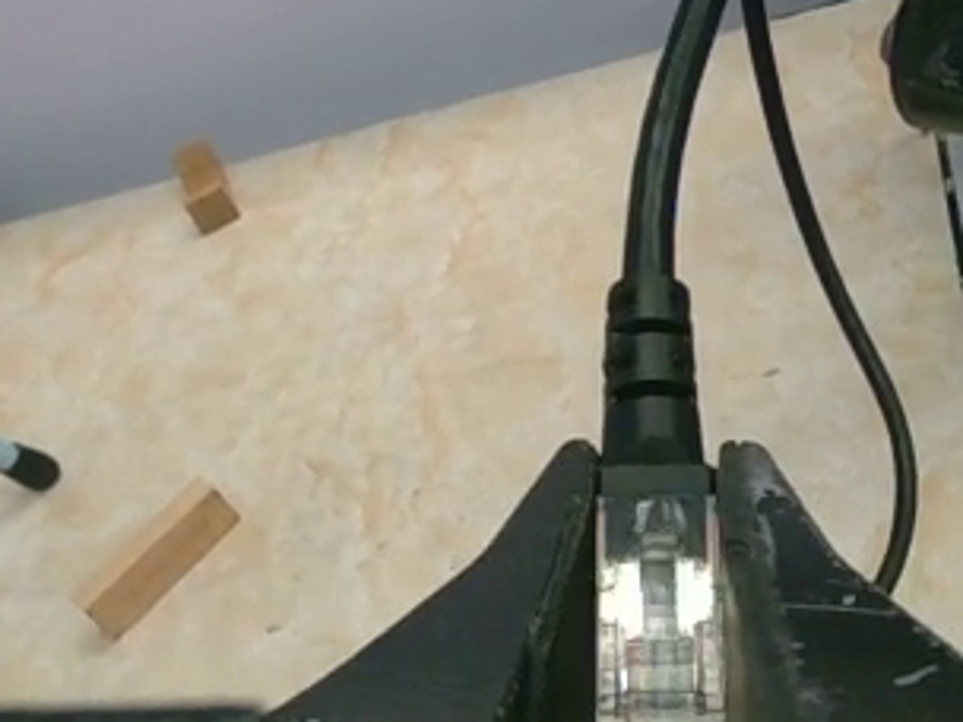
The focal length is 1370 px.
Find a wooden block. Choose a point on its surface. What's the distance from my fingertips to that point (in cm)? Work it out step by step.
Where the fingertips would meet: pixel (662, 479), depth ≈ 14.9 cm
Wooden block: pixel (197, 520), depth ≈ 61.3 cm
Ahead = object depth - fingertip depth = 61.3 - 14.9 = 46.4 cm
Right of the fingertips ≈ -20.8 cm
Down from the fingertips ≈ 7.9 cm
Total distance = sqrt(ahead^2 + right^2 + down^2) = sqrt(46.4^2 + (-20.8)^2 + 7.9^2) = 51.5 cm
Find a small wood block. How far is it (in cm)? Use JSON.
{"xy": [197, 166], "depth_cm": 85.0}
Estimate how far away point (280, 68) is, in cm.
90.5
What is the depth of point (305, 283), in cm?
75.4
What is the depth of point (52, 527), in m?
0.670
